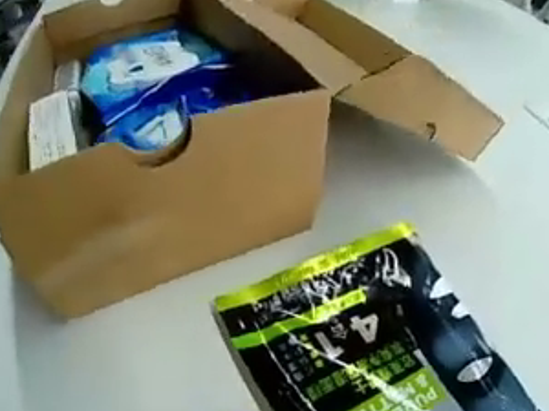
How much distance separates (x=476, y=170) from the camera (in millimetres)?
275

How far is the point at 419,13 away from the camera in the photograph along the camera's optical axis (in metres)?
0.589

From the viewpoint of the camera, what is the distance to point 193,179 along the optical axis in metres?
0.161

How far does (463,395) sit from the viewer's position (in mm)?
151

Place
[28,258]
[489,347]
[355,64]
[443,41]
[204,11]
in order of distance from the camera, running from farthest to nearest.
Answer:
[443,41], [355,64], [204,11], [489,347], [28,258]

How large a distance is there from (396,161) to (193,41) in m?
0.211

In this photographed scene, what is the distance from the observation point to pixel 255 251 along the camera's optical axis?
21.6cm

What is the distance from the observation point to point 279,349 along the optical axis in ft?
0.564

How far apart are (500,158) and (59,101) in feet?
1.116

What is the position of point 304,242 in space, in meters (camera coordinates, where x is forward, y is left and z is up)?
(0.221, -0.017, -0.021)

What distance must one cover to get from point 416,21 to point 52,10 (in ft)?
2.425

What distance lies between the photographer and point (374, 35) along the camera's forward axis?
342 mm

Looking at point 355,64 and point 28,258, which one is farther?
point 355,64

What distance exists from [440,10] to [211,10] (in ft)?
1.804

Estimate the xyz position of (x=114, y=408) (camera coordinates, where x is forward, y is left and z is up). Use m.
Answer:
(0.152, 0.079, -0.091)

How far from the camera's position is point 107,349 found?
0.568ft

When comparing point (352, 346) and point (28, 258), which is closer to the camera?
point (28, 258)

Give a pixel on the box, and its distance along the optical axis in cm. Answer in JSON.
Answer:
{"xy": [185, 159], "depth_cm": 15.4}
